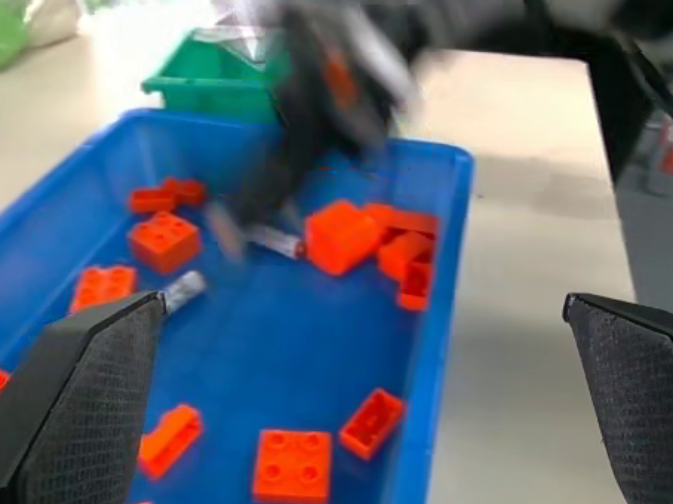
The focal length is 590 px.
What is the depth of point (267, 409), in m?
0.26
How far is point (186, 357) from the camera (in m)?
0.29
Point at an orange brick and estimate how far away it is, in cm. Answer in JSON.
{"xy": [294, 458], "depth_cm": 23.5}
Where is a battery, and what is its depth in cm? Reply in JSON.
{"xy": [189, 286], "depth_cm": 30.8}
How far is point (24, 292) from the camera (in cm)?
29.8
